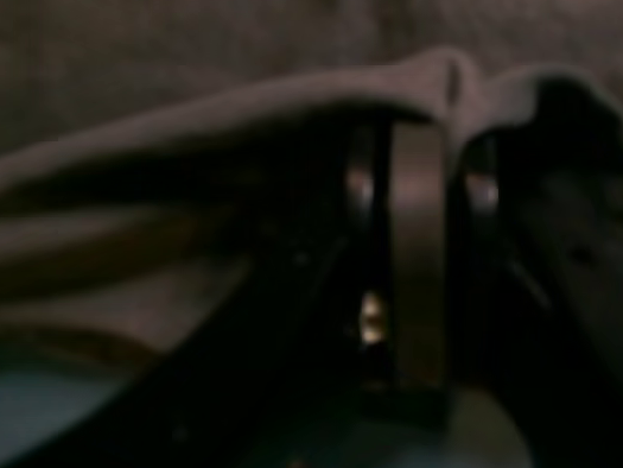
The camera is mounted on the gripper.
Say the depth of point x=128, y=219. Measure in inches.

5.7 inches

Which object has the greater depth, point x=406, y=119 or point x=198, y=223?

Point x=198, y=223

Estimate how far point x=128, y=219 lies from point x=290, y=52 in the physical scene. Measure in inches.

2.0 inches

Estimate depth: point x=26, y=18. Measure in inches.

6.5 inches

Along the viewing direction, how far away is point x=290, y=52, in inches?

5.9 inches

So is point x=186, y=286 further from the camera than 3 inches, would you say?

Yes

